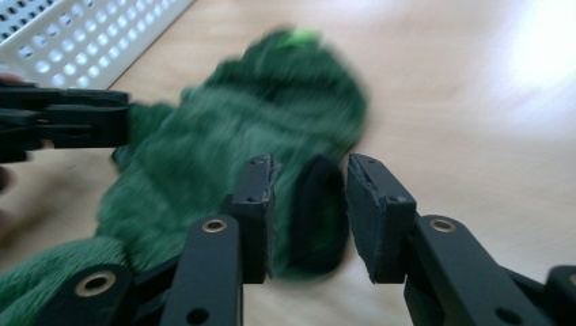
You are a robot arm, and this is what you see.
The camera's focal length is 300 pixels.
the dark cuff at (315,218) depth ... 4.6 inches
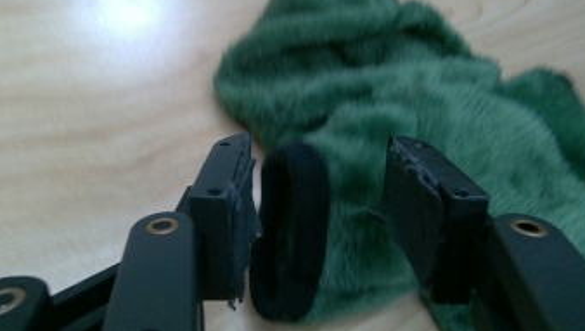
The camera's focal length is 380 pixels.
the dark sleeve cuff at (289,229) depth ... 4.1 inches
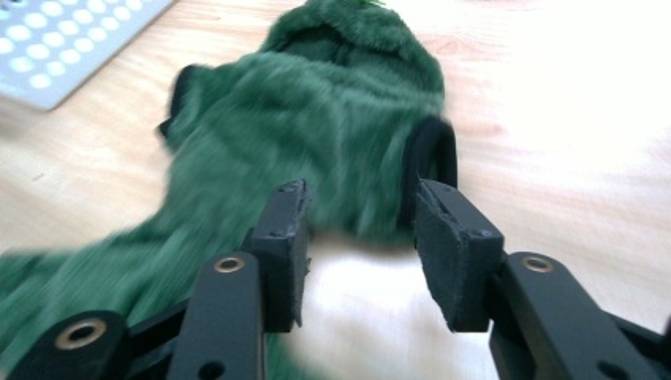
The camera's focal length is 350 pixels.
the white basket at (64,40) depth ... 10.6 inches
